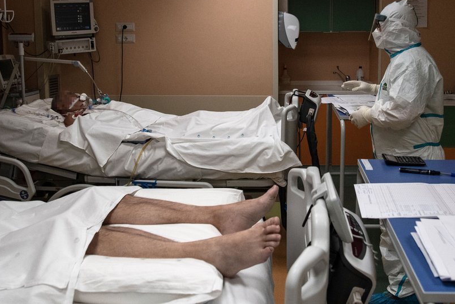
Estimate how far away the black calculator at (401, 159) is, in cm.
210.0
